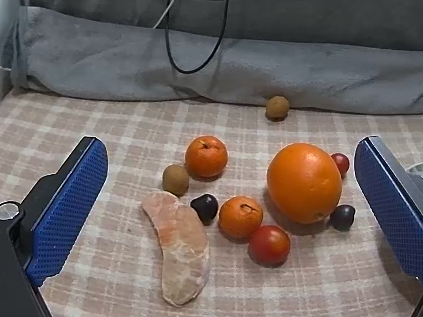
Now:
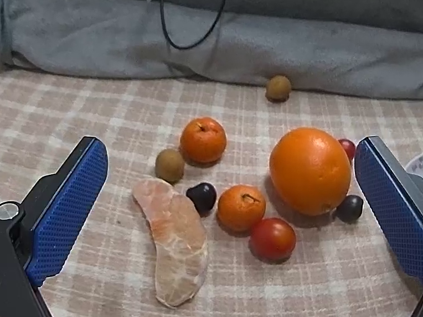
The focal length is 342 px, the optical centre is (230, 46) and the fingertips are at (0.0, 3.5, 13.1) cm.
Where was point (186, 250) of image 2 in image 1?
[190, 254]
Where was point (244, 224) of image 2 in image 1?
[243, 232]
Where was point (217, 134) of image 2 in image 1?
[219, 150]
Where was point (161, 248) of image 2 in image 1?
[168, 252]
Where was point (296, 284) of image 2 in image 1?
[291, 285]
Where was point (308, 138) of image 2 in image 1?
[301, 152]
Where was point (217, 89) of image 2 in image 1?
[220, 110]
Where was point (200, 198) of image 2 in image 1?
[203, 208]
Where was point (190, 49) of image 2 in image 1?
[194, 73]
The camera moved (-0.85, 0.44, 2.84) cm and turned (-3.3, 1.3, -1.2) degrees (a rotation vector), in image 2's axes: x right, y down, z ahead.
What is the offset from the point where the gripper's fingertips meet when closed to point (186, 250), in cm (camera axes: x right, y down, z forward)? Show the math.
In image 1: (190, 254)
Lens distortion: too large to triangulate
Estimated depth ≈ 19.8 cm
Right of the camera ≈ -3.0 cm
Down from the camera ≈ 13.6 cm
From the fingertips = (right, down, depth) - fingertips = (-3.0, 13.6, 19.8) - (0.0, 3.5, 13.1) = (-3.0, 10.1, 6.7) cm
Between the fingers? no
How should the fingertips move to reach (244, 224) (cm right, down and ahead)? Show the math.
In image 1: (243, 232)
Lens distortion: too large to triangulate
Estimated depth ≈ 22.7 cm
Right of the camera ≈ 1.0 cm
Down from the camera ≈ 13.1 cm
From the fingertips = (right, down, depth) - fingertips = (1.0, 13.1, 22.7) - (0.0, 3.5, 13.1) = (1.0, 9.6, 9.6) cm
Between the fingers? no
